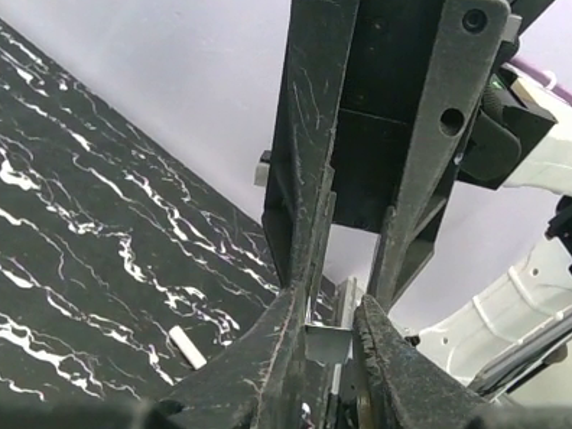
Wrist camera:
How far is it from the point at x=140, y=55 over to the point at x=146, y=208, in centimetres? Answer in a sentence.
The actual distance between the point at x=140, y=55 and the point at x=146, y=208 is close to 24.4 centimetres.
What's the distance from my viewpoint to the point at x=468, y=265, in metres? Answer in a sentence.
Seen from the camera, the point at x=468, y=265 lies at a depth of 0.878 metres.
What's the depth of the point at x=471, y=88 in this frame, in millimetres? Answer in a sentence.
The point at x=471, y=88 is at a depth of 183 millimetres.
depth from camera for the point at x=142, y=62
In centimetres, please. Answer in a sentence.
The point at x=142, y=62 lies at roughly 81.9 centimetres from the camera.
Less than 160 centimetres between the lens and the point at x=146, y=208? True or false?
True.
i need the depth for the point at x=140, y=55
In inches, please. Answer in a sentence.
Along the camera's viewing axis, the point at x=140, y=55 is 32.1 inches out.
